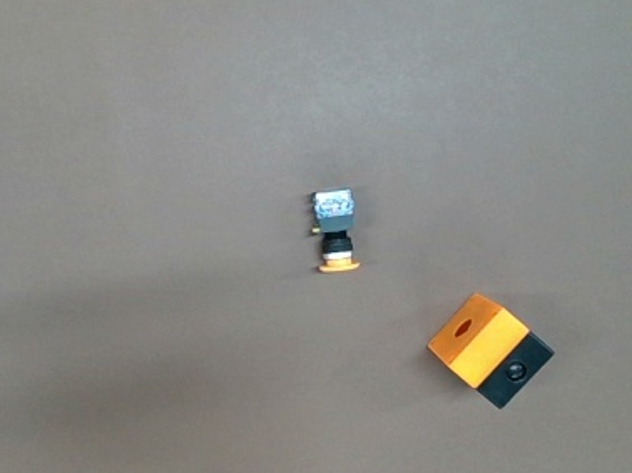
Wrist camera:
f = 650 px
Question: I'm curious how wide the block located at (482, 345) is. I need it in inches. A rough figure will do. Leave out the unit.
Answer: 4

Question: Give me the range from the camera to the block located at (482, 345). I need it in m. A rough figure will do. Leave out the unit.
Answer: 0.57

